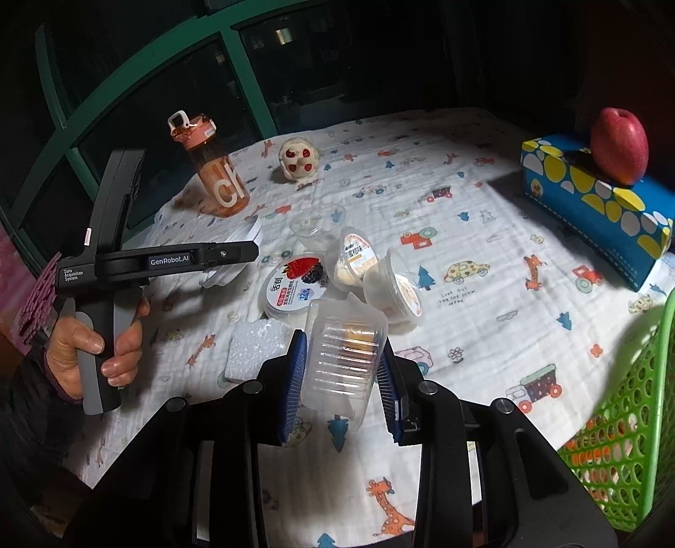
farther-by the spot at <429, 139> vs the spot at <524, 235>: 0.252 m
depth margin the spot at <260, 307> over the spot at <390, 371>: 0.197 m
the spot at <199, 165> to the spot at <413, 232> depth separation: 0.103 m
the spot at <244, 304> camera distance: 0.300 m
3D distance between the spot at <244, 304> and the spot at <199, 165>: 0.302 m
